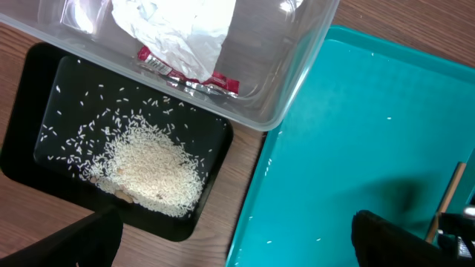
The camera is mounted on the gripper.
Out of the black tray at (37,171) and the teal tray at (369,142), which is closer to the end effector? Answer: Closest is the teal tray.
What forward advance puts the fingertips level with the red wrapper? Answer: 21.5cm from the fingertips.
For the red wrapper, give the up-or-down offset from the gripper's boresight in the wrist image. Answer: 0.1cm up in the tool frame.
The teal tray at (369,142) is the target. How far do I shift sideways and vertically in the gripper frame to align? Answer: Shift 18.6cm right and 8.6cm down.
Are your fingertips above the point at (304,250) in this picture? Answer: Yes.
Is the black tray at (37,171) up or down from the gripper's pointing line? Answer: You'd move down.
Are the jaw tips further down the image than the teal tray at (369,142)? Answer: Yes.
